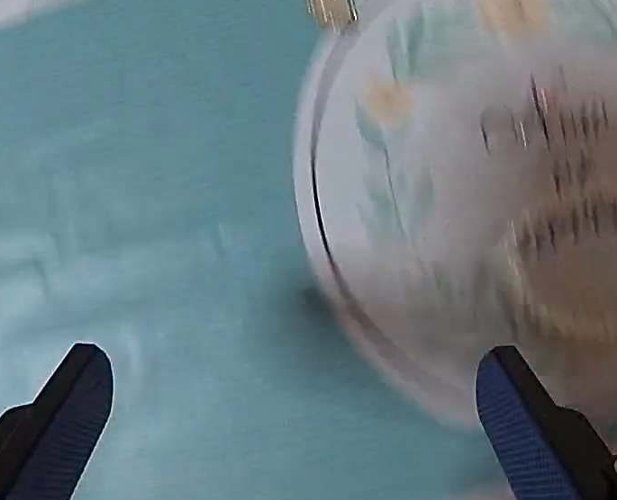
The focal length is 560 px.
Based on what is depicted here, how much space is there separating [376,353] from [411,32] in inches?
4.86

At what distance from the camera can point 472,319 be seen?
0.20 m

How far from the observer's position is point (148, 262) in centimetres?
19.8

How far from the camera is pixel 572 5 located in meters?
0.20

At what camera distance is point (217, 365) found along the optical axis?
0.645 ft

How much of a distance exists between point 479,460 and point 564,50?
0.552 feet

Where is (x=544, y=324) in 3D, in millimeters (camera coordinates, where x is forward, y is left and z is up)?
(198, -90, -29)

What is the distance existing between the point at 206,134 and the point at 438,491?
16.1 centimetres

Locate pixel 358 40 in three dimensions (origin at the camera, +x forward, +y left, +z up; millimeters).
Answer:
(203, -20, 80)

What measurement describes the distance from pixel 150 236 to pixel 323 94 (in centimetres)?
8.3

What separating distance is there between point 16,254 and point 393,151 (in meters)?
0.15

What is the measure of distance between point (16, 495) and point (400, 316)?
0.15m

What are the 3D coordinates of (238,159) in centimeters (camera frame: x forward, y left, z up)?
(20.1, 2.6, 3.3)

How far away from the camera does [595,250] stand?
0.20m

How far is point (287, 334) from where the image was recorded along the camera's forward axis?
0.647 ft

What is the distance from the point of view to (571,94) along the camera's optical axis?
203 mm

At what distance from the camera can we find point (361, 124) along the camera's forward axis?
0.20m

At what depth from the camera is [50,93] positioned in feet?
0.66
